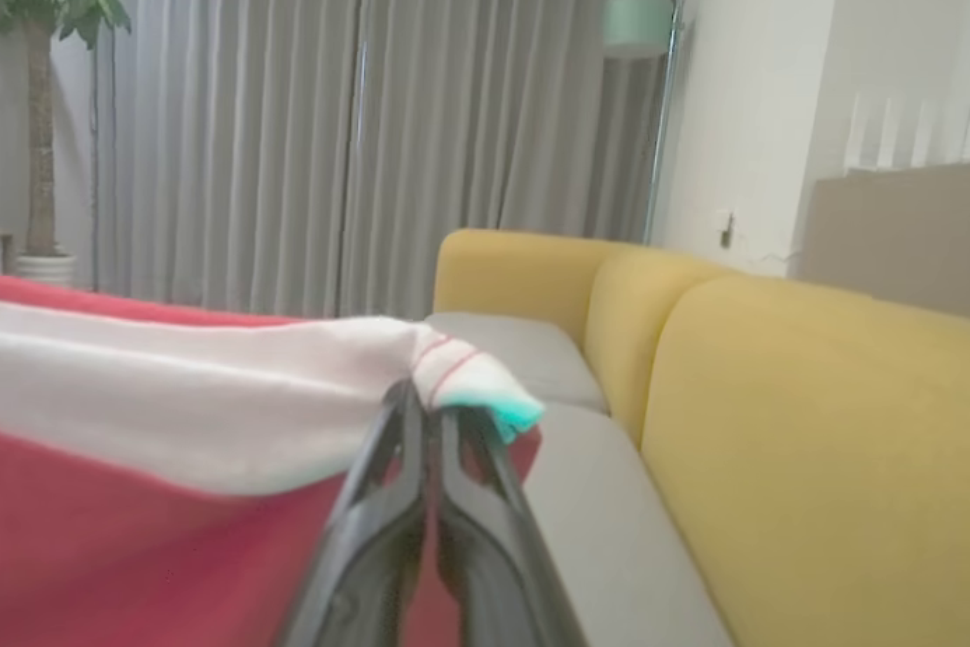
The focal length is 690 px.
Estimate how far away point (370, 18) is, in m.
3.52
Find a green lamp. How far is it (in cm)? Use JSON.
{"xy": [640, 21], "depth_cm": 283.1}
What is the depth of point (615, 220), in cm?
354.4
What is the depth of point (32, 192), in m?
3.12
